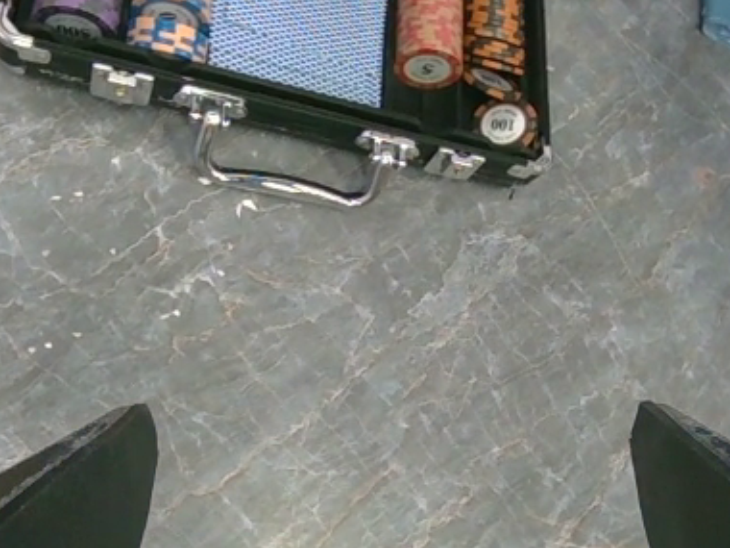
how much further back is the spot at pixel (x=469, y=50) compared to the spot at pixel (x=33, y=24)
Report lengths in centimeters. Leave out the unit.
10.0
how much further back is the spot at pixel (x=460, y=168) compared to the spot at pixel (x=679, y=423)
Report lengths in centimeters. Leave out the unit.
33.9
Does the spot at pixel (x=221, y=472) lie farther from the camera than the spot at pixel (x=294, y=214)?
Nope
